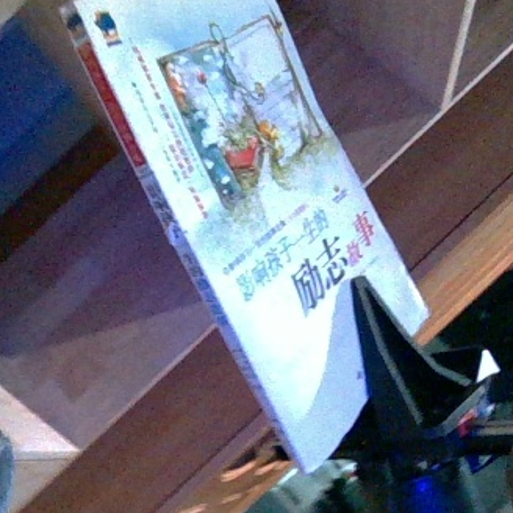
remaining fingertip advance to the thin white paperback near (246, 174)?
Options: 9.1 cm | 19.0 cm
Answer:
19.0 cm
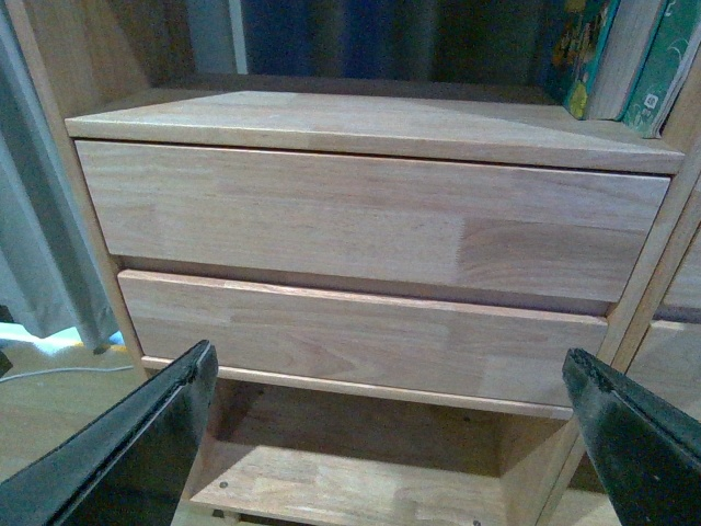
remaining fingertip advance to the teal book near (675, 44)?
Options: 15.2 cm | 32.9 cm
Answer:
32.9 cm
